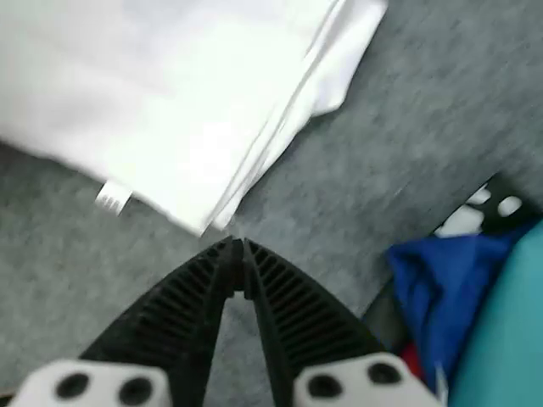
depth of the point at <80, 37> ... 18.7 centimeters
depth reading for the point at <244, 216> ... 22.0 centimeters
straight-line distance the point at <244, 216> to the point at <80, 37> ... 12.2 centimeters
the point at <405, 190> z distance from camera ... 22.3 centimeters
